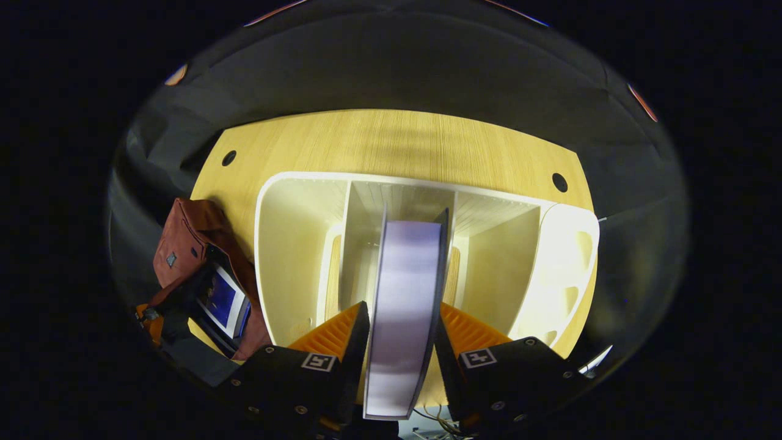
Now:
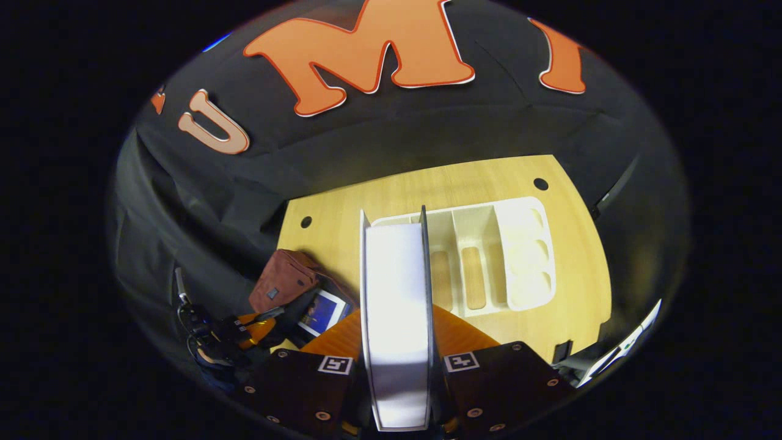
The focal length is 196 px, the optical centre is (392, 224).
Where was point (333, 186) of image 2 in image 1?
[273, 112]
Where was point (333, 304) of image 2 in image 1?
[231, 290]
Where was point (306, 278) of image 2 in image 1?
[199, 248]
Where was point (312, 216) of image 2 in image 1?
[238, 150]
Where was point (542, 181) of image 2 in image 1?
[561, 179]
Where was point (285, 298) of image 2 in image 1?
[182, 270]
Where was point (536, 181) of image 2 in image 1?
[555, 176]
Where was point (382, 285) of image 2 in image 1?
moved
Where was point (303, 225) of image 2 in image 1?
[224, 162]
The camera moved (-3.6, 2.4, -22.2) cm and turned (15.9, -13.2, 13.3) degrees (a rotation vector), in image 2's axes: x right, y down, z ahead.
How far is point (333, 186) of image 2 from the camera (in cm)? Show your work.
Match in image 1: (273, 112)
Lens distortion: too large to triangulate
Estimated depth ≈ 70.1 cm
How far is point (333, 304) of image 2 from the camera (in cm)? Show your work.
Match in image 1: (231, 290)
Lens distortion: too large to triangulate
Estimated depth ≈ 47.1 cm
